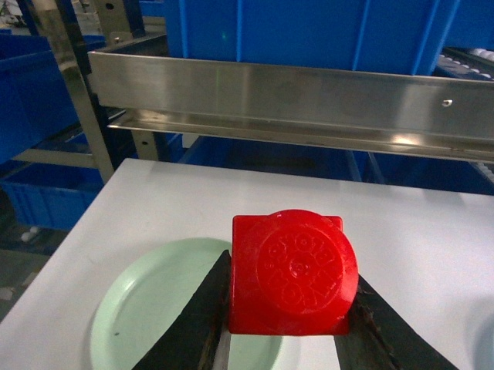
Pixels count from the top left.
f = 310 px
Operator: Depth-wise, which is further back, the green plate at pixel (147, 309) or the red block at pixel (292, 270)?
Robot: green plate
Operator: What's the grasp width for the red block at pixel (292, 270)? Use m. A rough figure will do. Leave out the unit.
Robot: 0.03
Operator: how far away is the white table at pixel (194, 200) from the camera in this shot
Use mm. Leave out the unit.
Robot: 445
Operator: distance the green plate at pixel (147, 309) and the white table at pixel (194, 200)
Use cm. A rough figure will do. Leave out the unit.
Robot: 17
